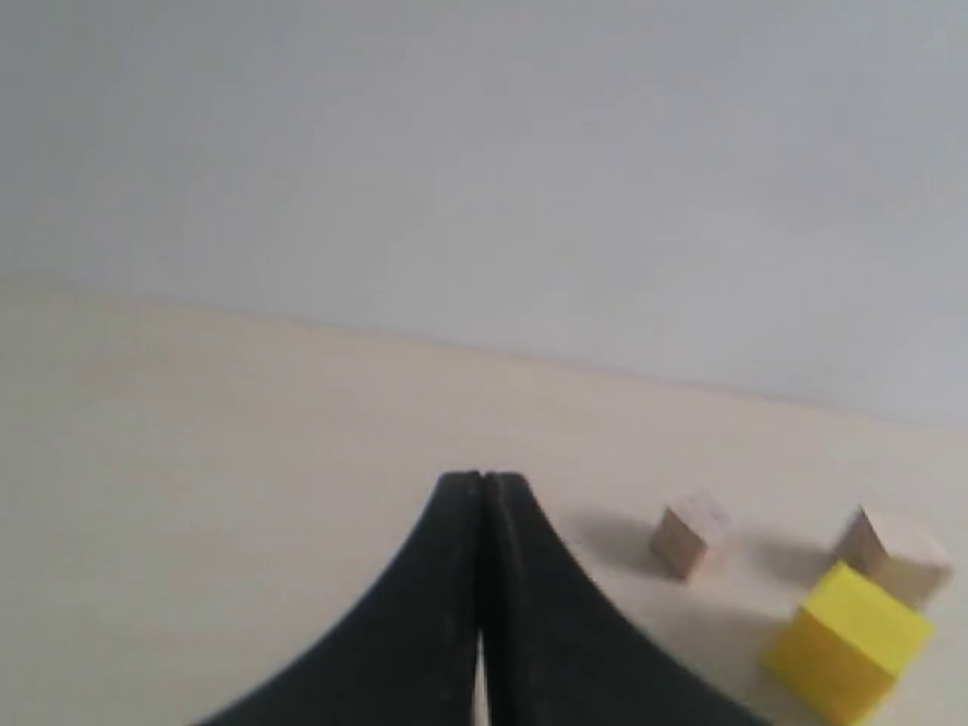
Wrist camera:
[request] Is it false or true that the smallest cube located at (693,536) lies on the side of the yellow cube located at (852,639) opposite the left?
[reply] false
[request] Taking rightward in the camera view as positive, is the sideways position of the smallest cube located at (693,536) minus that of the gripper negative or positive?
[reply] positive
